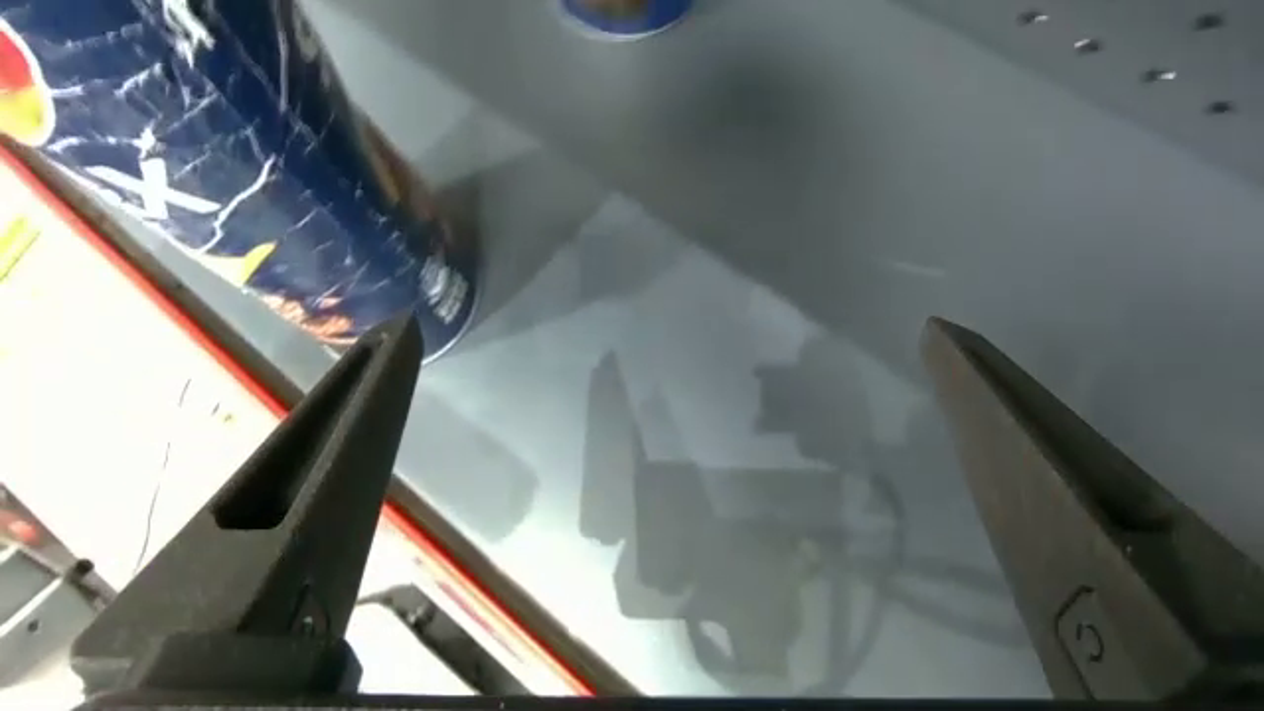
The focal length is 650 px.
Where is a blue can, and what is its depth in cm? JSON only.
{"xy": [172, 95], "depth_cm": 11.5}
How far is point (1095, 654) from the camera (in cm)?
7.5
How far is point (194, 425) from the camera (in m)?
0.270
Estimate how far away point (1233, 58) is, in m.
0.272
